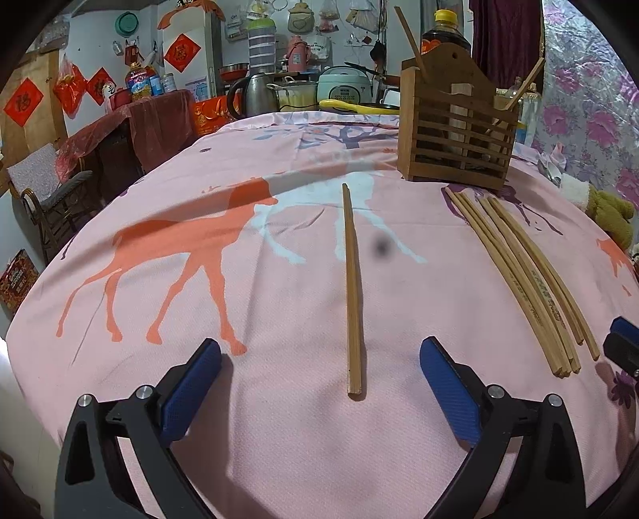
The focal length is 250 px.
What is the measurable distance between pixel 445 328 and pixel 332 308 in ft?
0.21

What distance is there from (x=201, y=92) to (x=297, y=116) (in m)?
2.02

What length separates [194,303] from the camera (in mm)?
134

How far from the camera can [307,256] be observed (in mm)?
164

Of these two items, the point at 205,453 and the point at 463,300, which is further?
the point at 463,300

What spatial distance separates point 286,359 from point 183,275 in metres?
0.10

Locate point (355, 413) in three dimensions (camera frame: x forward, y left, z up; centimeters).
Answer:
(9.1, -1.5, -6.0)

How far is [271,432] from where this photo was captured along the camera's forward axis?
8.4cm

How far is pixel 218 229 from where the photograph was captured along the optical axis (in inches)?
7.45

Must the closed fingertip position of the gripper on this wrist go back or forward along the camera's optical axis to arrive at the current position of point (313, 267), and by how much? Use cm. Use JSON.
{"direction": "forward", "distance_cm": 2.6}

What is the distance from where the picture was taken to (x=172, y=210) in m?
0.20

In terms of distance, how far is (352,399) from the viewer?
9.6cm

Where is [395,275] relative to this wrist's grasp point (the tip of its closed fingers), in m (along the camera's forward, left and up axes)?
(0.021, -0.048, 0.032)

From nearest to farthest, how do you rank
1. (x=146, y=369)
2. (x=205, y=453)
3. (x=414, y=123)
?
(x=205, y=453) → (x=146, y=369) → (x=414, y=123)

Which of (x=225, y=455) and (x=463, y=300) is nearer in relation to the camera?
(x=225, y=455)

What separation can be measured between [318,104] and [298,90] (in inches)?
3.93

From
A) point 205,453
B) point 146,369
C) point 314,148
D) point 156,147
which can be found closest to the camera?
point 205,453

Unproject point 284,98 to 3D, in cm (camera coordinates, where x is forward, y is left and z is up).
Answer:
(78.2, 14.1, 68.3)

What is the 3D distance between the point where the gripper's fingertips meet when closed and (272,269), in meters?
0.05

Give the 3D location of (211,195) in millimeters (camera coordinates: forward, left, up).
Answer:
(211, 104, 74)

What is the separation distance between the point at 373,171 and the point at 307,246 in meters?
0.16

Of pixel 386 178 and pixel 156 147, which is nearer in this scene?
pixel 386 178

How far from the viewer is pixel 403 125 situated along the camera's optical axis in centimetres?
25.3

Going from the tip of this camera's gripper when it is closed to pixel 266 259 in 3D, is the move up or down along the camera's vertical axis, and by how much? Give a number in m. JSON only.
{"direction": "up", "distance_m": 0.043}

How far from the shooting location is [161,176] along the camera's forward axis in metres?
0.31

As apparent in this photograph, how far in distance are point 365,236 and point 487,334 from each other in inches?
4.36

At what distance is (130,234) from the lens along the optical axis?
0.18 meters
